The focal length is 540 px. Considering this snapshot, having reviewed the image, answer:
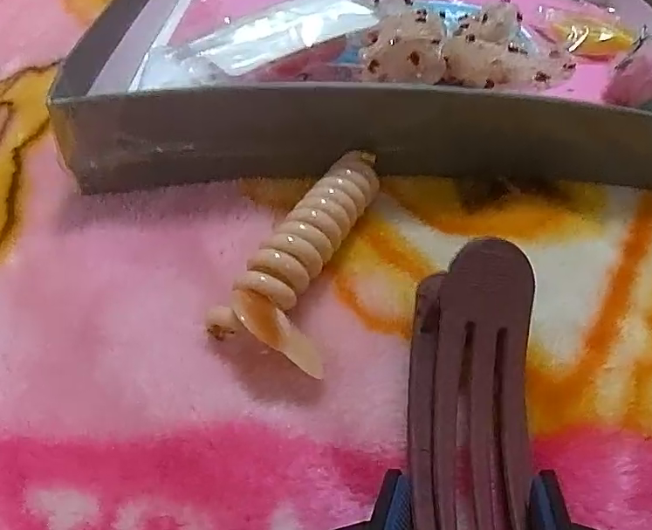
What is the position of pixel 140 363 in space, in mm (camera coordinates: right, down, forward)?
(-52, 24, 140)

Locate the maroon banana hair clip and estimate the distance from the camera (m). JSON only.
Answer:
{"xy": [473, 433], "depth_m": 0.115}

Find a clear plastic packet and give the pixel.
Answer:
(259, 36)

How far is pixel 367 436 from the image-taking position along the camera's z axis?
0.421 feet

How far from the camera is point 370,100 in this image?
0.162 metres

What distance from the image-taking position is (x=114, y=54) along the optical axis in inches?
8.46

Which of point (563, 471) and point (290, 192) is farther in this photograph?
point (290, 192)

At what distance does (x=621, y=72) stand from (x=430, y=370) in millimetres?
186

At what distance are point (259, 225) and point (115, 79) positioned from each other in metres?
0.111

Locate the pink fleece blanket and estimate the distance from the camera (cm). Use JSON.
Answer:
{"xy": [32, 416], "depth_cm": 13.0}

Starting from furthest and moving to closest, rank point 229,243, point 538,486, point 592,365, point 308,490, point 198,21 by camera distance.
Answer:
point 198,21, point 229,243, point 592,365, point 308,490, point 538,486

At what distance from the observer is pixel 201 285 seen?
0.157 meters

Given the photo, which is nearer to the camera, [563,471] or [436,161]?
[563,471]

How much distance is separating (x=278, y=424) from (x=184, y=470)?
0.087 ft

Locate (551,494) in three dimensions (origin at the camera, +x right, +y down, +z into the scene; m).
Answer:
(0.044, 0.046, 0.093)

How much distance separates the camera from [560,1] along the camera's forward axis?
0.323 meters

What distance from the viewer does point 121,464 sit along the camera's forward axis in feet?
0.399

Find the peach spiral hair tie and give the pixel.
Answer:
[303, 241]

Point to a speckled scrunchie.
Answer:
(442,44)

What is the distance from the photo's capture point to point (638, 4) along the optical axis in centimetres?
29.7

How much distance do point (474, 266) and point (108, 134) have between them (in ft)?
0.409

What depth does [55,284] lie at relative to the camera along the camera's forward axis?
0.159m
